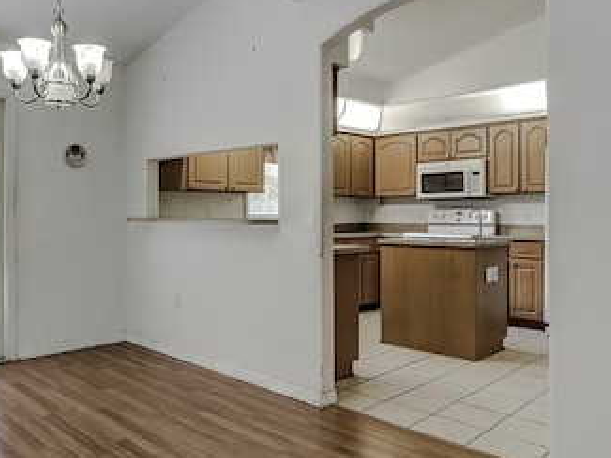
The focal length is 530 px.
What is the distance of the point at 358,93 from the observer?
21.3 feet

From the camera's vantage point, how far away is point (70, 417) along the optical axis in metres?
2.94

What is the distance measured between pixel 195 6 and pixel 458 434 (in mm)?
3419

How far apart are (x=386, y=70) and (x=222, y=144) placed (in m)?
3.07

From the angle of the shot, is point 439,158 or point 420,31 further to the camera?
point 439,158

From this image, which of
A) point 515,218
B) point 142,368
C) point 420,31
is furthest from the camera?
point 515,218

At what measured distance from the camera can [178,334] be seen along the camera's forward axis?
14.0 ft

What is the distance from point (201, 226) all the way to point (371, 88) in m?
3.46

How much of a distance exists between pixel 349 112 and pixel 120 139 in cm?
295

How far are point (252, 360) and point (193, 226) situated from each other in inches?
45.1

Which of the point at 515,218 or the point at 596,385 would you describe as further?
the point at 515,218

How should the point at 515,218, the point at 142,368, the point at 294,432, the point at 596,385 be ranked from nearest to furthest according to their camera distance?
the point at 596,385, the point at 294,432, the point at 142,368, the point at 515,218

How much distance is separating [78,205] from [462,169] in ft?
13.9

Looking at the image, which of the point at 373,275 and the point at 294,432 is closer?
the point at 294,432

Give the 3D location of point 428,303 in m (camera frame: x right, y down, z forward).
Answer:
(1.00, 0.63, 4.77)

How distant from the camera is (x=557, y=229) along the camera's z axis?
2.54 metres

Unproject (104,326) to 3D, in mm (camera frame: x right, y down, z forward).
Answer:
(-1859, 898, 4628)

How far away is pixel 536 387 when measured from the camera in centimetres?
395

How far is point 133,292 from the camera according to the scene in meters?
4.70

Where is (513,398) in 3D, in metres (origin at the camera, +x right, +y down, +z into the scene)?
(1.29, 1.08, 3.67)

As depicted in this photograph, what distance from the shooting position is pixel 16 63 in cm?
216

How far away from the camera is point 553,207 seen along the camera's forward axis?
2.56 meters

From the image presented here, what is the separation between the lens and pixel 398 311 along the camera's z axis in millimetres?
4957
